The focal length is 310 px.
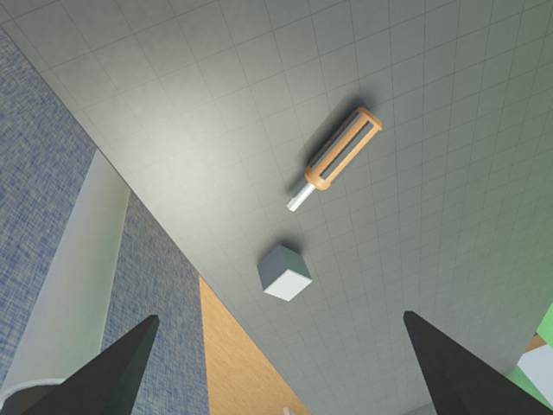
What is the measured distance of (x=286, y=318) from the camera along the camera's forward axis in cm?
41.3

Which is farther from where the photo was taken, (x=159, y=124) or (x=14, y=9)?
(x=159, y=124)

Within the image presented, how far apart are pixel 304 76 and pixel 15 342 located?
1.928ft

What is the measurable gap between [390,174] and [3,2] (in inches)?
11.64

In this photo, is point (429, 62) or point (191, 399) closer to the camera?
point (429, 62)

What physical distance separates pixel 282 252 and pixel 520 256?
39.4 cm

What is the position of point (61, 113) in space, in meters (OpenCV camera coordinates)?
(-0.600, -0.262, 0.877)

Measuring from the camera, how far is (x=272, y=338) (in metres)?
0.436

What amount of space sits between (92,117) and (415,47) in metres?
0.231

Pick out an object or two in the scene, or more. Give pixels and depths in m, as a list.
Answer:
- block (283, 273): 0.298 m
- screwdriver (339, 153): 0.243 m

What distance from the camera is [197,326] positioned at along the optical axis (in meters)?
1.206

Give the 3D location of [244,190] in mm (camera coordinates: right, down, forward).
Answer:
(-28, -15, 271)

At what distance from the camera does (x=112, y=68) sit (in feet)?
0.628

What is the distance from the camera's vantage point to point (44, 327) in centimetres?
37.9

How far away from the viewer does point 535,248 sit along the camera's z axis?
46.6cm

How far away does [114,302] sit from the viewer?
2.524ft

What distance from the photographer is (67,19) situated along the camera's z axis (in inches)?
6.76

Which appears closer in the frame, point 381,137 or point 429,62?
point 429,62
